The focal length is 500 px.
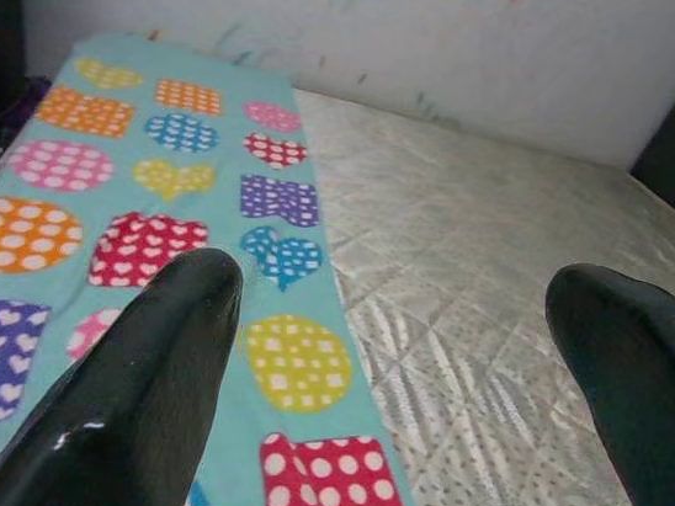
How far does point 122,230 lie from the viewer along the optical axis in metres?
0.661

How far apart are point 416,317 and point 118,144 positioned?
1.799ft

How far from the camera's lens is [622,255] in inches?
44.98

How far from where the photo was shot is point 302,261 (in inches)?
28.67

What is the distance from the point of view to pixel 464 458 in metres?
0.544

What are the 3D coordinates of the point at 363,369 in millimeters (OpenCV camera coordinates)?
(32, 141, 602)

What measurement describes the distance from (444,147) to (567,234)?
1.324ft

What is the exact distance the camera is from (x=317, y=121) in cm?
119.1

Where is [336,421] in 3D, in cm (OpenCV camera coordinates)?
(0.0, 17.8, 52.7)

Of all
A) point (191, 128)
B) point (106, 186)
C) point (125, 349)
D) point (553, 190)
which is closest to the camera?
point (125, 349)

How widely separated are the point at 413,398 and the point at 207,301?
0.545m

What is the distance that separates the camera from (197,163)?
33.67 inches

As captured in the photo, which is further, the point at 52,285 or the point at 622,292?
the point at 52,285

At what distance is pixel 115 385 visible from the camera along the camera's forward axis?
6.2cm

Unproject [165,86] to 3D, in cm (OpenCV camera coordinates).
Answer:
(-35.4, -34.4, 104.3)

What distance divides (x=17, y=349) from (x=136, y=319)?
0.496m

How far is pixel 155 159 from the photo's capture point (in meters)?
0.824

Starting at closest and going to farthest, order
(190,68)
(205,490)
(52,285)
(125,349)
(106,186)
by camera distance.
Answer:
(125,349)
(205,490)
(52,285)
(106,186)
(190,68)

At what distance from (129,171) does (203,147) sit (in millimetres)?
167

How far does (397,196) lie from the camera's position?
1006 millimetres

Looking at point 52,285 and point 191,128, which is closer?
point 52,285

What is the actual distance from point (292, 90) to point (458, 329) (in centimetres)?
82.1
